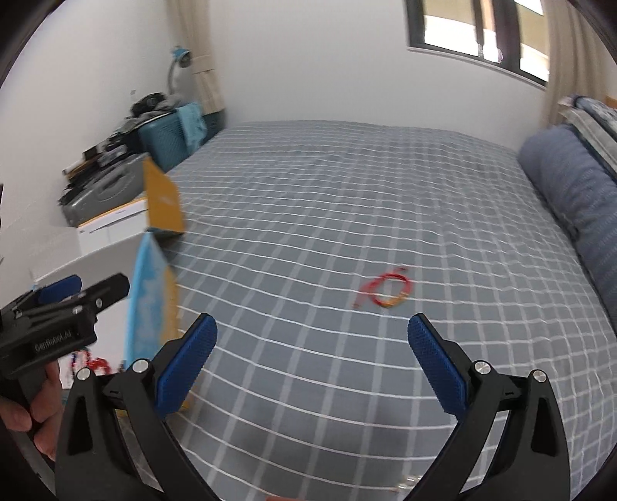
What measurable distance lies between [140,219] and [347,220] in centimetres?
49.7

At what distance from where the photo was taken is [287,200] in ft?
1.901

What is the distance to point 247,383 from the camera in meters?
0.242

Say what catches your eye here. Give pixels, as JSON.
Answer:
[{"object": "red string bracelet", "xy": [386, 293]}]

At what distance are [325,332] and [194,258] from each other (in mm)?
293

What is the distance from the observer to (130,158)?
2.385 feet

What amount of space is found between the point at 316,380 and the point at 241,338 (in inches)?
4.43

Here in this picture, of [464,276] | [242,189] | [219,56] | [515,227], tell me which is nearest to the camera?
[464,276]

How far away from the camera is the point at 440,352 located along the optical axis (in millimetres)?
79

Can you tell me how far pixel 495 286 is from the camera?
32.1 cm

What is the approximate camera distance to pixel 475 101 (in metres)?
0.698

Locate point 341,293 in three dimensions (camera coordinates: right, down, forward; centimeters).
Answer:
(4.0, 6.3, 34.3)

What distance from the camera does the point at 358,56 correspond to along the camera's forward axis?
75.9 centimetres

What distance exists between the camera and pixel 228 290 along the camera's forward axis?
0.351m

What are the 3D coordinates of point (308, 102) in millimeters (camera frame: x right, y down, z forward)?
(-28, -703, 966)

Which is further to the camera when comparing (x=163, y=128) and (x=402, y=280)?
(x=163, y=128)

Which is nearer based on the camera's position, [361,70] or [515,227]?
[515,227]

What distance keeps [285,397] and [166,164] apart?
1.056m
